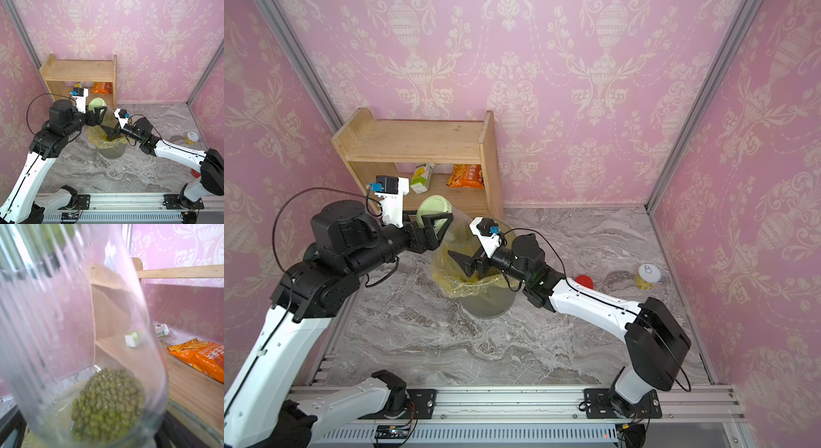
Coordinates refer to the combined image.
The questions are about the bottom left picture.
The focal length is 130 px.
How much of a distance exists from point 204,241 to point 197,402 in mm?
423

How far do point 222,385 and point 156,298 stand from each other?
1.178ft

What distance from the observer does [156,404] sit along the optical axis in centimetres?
9.4

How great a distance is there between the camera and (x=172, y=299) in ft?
1.754

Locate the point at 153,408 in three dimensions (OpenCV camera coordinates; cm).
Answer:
(2.6, 4.5, 9.2)

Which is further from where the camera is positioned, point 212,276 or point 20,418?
point 212,276

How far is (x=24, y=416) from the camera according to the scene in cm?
7.5

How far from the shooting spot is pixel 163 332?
50.7 cm

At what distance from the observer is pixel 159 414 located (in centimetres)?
8.6

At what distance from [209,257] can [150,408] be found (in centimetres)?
49.6

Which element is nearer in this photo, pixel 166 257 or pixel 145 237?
pixel 166 257

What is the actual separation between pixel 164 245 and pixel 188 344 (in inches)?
14.25

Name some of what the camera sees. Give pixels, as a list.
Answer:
- mung beans [108, 404]

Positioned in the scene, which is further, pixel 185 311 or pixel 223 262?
pixel 185 311

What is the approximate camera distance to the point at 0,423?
58 millimetres

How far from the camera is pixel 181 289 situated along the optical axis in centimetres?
50.5

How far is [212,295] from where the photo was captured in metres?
0.444

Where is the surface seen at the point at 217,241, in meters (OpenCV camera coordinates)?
(0.283, -0.244, 0.412)
